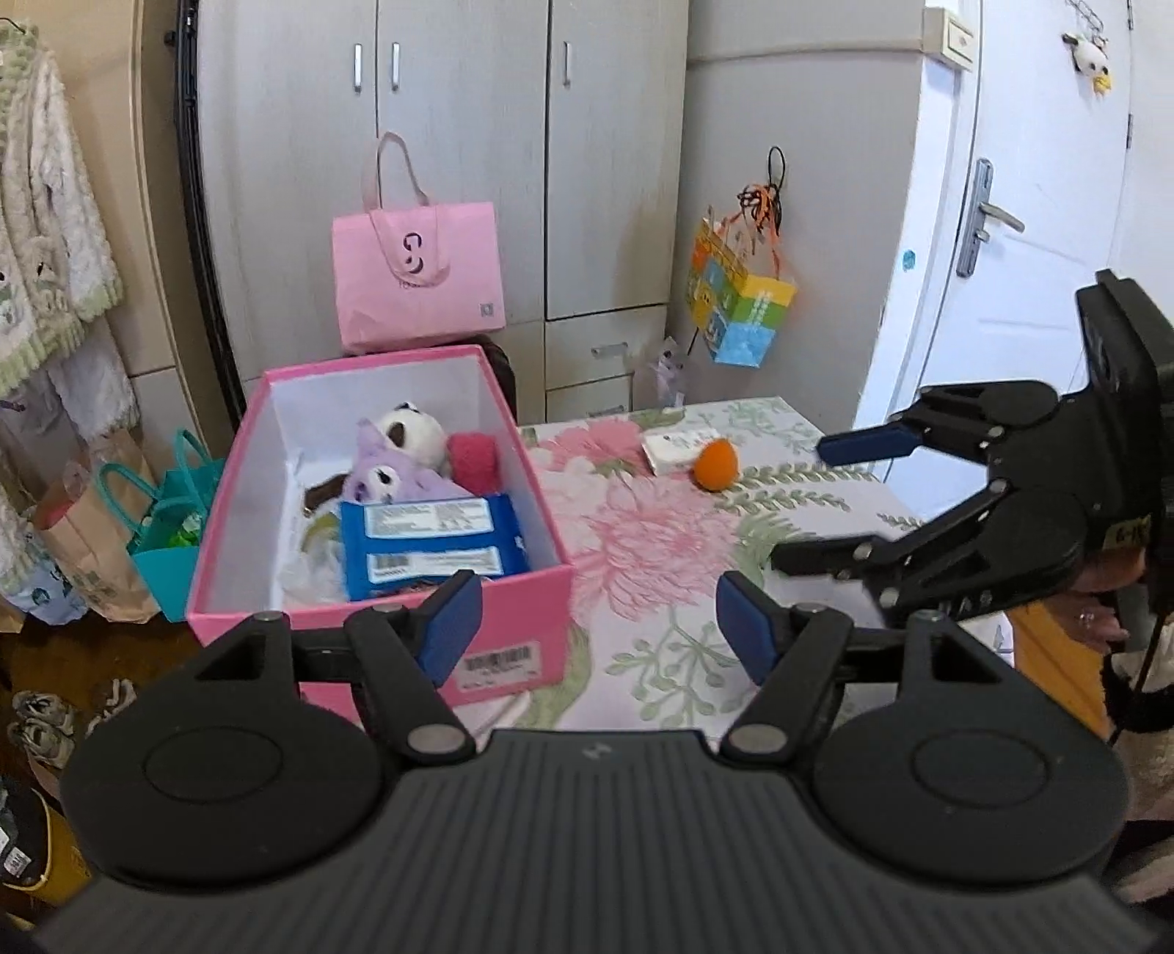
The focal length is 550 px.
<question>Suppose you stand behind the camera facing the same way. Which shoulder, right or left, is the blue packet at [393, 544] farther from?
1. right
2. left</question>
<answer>1</answer>
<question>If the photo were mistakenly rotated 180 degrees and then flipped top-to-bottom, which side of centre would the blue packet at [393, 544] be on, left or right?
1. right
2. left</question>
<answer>1</answer>
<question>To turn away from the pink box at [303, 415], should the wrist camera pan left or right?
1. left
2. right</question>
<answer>2</answer>
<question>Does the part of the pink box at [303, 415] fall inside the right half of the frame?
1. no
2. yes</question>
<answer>1</answer>
